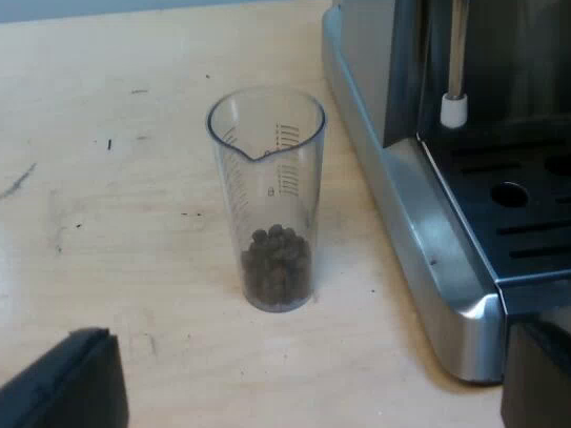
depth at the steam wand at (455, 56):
31 cm
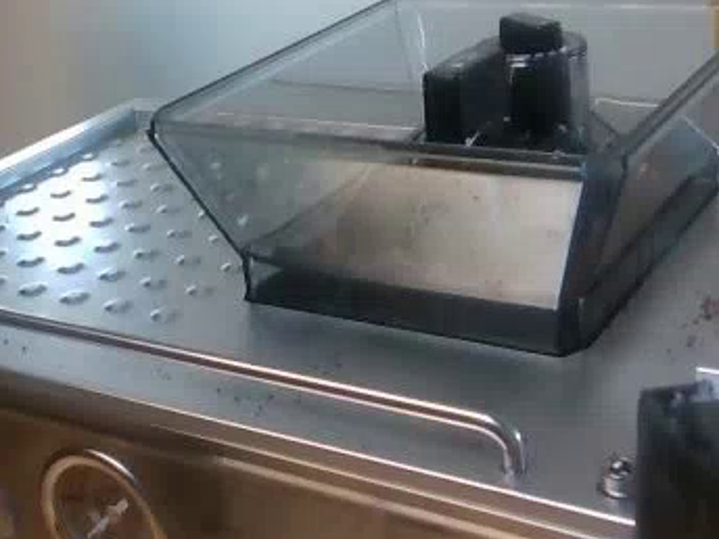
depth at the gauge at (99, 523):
35 cm
